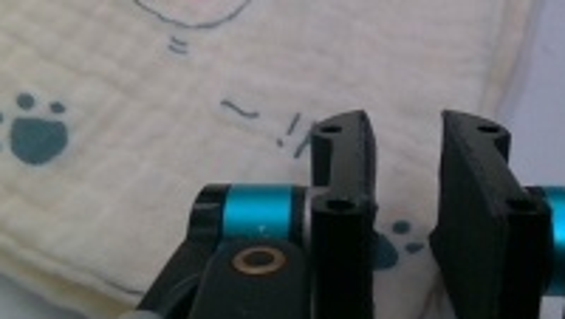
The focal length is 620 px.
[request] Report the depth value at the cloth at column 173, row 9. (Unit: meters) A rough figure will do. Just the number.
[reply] 0.15
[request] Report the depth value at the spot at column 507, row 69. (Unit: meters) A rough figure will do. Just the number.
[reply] 0.14
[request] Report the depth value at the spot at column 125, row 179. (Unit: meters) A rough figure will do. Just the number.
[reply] 0.13
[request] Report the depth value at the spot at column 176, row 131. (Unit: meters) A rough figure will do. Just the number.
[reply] 0.13
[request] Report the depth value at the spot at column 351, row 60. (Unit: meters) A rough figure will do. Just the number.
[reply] 0.14
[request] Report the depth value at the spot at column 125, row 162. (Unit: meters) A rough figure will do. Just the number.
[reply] 0.13
